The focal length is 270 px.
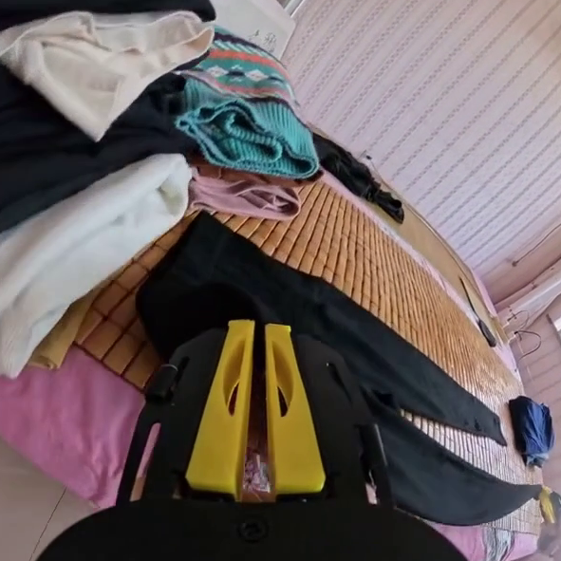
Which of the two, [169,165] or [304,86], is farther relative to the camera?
[304,86]

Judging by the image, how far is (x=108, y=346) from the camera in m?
0.24

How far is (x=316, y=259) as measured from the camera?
57.9cm

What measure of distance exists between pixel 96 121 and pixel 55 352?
20.8 cm

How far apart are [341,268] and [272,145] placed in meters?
0.32

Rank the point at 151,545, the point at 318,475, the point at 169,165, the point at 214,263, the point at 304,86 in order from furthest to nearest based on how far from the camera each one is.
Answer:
1. the point at 304,86
2. the point at 214,263
3. the point at 169,165
4. the point at 318,475
5. the point at 151,545

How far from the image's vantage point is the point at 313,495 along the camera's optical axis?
0.05 metres

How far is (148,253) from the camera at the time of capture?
34.6 centimetres

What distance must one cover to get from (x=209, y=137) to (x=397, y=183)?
2.02 metres

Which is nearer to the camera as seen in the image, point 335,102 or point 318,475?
point 318,475

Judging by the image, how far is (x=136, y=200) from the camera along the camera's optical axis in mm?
222

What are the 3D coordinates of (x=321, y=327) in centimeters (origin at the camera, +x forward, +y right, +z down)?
(43.5, 6.8, 7.7)

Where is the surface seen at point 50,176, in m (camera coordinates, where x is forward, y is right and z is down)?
(0.148, -0.169, -0.086)

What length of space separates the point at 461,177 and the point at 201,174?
7.155 feet

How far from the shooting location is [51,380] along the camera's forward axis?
0.617 feet

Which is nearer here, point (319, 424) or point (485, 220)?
point (319, 424)

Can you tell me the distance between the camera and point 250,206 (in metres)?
0.55

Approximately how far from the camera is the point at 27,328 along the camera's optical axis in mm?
121

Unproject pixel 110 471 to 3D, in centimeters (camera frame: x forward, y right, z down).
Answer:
(17.4, -15.8, 17.3)

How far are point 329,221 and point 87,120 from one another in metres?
0.68

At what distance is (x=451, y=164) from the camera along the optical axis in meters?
1.79

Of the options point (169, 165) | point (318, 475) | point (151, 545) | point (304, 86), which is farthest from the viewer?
point (304, 86)

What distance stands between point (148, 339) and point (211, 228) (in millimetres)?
223
